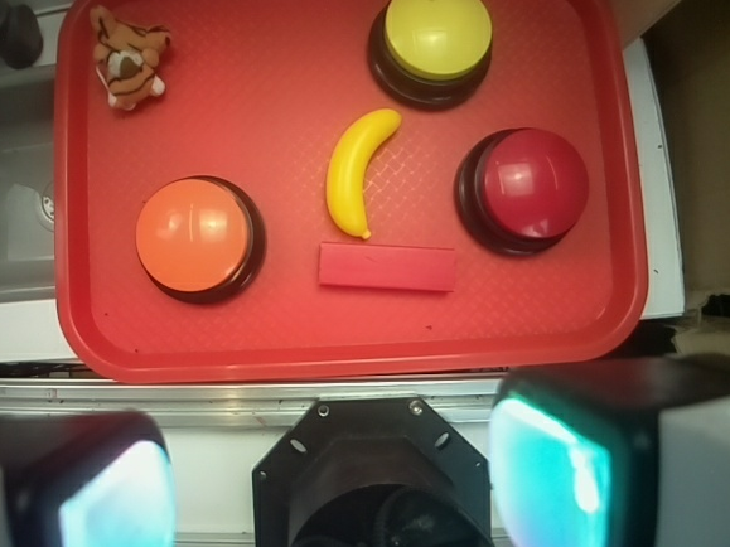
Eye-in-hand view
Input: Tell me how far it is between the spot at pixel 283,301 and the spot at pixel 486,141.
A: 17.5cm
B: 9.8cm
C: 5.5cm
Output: A
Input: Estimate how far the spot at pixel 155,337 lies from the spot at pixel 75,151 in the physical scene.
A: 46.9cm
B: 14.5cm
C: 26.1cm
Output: B
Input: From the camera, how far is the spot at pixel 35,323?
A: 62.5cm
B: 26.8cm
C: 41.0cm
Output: B
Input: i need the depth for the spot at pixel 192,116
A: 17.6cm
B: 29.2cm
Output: B
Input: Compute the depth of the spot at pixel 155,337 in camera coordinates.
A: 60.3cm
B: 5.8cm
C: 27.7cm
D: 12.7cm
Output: C
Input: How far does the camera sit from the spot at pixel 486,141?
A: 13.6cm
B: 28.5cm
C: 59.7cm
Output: B
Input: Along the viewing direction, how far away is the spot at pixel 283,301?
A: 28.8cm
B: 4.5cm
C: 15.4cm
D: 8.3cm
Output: A
